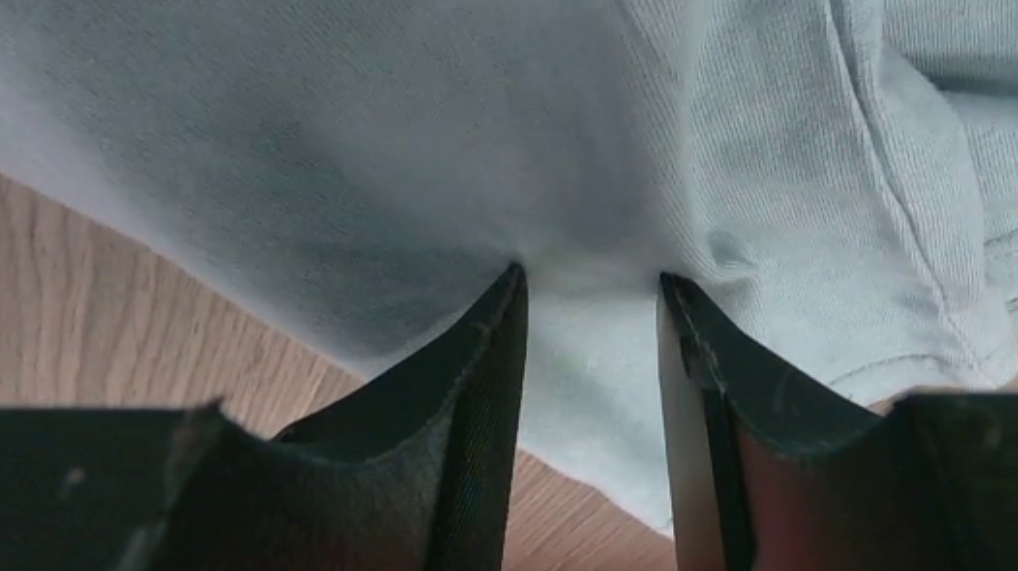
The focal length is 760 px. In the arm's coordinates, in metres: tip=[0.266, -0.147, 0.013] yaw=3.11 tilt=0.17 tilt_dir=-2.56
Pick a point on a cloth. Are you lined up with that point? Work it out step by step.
Cloth: pixel (815, 18)
Spot straight below the gripper: (593, 262)
Gap right in the image ≈ 0.034 m
Gap up in the image ≈ 0.055 m
Image right, in the arm's axes = (cos(yaw), sin(yaw)) = (cos(3.11), sin(3.11)) = (-1.000, 0.032)
Image up, in the arm's axes = (-sin(yaw), cos(yaw)) = (-0.032, -1.000)
Move = gap right · image right + gap up · image up = 0.034 · (-1.000, 0.032) + 0.055 · (-0.032, -1.000) = (-0.036, -0.054) m
Goal = tip + move = (0.266, -0.147) + (-0.036, -0.054) = (0.230, -0.201) m
Length of the move = √((-0.036)² + (-0.054)²) = 0.065 m
Lined up (within 0.02 m)? 0.065 ≥ 0.02, so no
